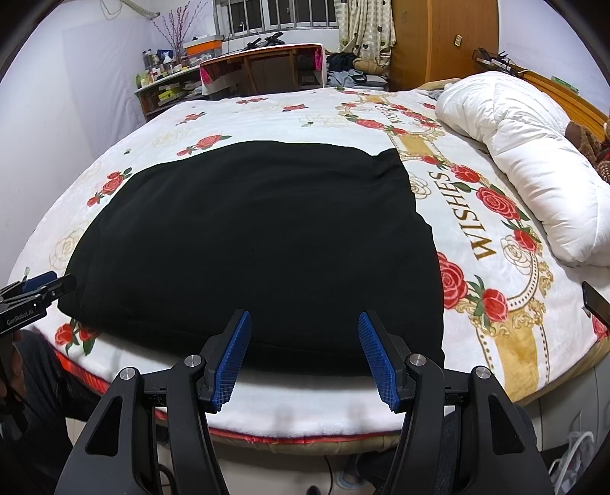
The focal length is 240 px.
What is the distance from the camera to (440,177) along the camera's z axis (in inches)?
17.41

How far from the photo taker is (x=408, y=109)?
0.820 meters

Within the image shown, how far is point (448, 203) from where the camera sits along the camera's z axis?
0.375 metres

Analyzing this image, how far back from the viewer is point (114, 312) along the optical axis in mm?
192

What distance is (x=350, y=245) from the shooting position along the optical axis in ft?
0.713

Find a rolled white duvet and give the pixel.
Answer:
(534, 152)

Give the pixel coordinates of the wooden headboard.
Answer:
(564,99)

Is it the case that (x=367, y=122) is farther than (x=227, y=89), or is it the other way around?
(x=227, y=89)

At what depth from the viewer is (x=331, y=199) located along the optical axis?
0.821ft

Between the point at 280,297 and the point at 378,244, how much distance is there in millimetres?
104

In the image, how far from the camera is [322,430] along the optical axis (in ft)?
0.553

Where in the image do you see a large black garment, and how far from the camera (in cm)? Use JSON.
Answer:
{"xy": [259, 244], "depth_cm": 21.8}

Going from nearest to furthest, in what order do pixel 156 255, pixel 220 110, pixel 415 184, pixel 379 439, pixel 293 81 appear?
pixel 379 439 < pixel 156 255 < pixel 415 184 < pixel 220 110 < pixel 293 81

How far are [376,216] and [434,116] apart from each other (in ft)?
3.083

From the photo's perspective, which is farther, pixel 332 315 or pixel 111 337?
pixel 111 337

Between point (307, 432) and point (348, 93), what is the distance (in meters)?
1.336

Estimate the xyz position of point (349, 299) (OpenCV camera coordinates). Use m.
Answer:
(0.038, 0.036, 0.190)

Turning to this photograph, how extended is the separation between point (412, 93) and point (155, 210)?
1414 millimetres

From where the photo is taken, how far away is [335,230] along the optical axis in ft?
0.743

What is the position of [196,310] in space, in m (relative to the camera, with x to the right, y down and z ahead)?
(-0.094, 0.048, 0.187)
